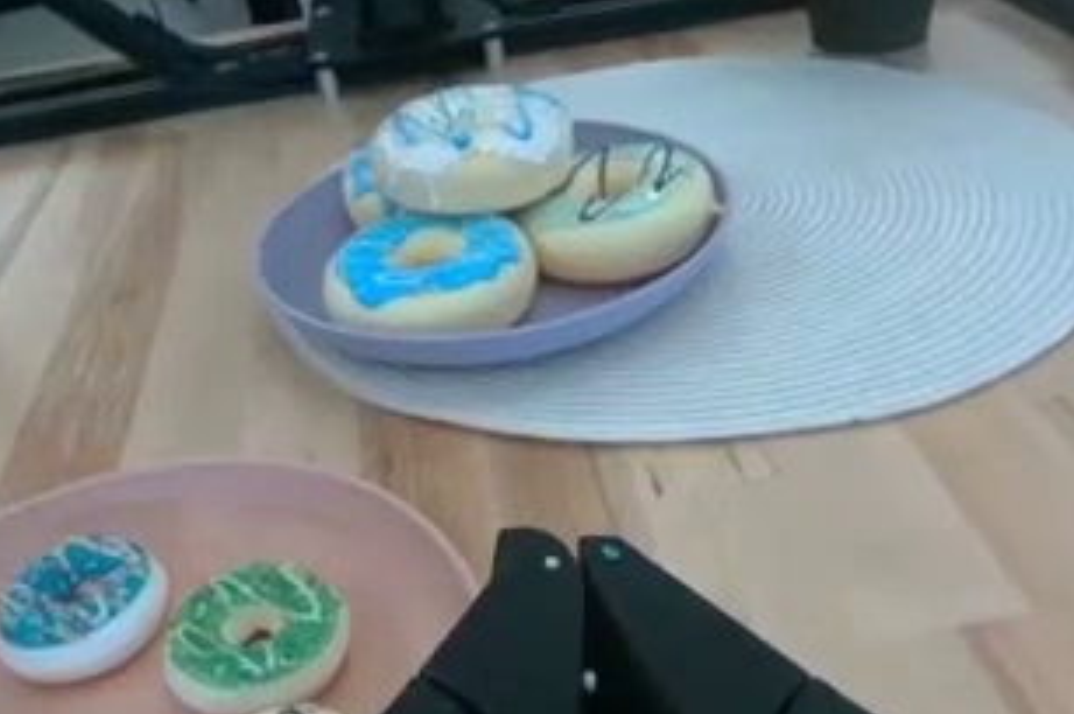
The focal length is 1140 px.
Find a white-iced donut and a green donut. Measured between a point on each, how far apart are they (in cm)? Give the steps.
White-iced donut: pixel (474, 145), depth ≈ 43.6 cm
Green donut: pixel (264, 621), depth ≈ 30.0 cm
Offset in the image plane ≈ 16.4 cm
Depth offset = 43.6 - 30.0 = 13.6 cm
Distance = √(offset in the image plane² + depth offset²) = √(16.4² + 13.6²) = 21.3 cm
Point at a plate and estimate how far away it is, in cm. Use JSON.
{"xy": [575, 316], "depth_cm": 40.2}
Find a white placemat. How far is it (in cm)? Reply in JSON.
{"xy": [925, 253], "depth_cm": 44.6}
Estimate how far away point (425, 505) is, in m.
0.365
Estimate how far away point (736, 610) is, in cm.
30.8
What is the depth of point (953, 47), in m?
0.631
